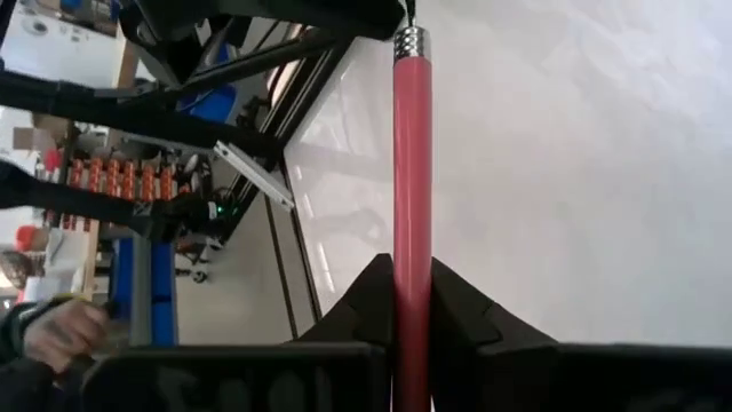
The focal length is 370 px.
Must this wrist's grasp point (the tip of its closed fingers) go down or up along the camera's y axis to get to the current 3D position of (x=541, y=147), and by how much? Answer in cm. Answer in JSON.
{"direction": "up", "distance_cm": 6.7}

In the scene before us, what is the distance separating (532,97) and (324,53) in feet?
1.227

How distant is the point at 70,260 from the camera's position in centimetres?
272.0

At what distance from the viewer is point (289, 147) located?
684mm

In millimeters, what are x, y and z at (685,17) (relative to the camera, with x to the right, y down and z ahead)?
(194, -118, 226)

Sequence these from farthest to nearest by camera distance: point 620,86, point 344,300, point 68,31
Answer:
point 68,31, point 620,86, point 344,300

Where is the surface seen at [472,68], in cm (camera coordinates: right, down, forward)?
(9.8, -13.6, 35.7)

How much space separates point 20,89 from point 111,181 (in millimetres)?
3220

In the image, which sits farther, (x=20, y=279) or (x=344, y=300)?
(x=20, y=279)

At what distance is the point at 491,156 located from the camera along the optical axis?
326 millimetres

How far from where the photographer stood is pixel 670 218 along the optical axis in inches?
8.53

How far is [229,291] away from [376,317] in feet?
10.460

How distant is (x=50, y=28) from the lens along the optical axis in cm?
305.8

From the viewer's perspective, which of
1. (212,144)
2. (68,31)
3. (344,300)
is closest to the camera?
(344,300)

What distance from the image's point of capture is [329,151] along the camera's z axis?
56.0 cm

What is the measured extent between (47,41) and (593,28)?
419.9 cm

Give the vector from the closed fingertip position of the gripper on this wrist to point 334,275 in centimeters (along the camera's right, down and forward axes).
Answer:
(-6.2, 7.3, 39.3)

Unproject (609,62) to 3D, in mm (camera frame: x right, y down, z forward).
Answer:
(168, -103, 258)

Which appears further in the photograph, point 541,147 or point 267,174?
point 267,174

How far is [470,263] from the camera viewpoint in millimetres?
325

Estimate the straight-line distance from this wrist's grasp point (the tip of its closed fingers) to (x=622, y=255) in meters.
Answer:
0.195

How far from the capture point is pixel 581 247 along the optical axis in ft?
0.834

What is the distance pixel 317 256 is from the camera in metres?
0.546

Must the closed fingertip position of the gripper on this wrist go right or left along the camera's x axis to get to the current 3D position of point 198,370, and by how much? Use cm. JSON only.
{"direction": "left", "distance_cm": 2.6}

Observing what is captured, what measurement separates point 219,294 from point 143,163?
141.4cm

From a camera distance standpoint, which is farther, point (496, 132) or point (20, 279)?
point (20, 279)

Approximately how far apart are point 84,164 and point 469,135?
3.662 metres
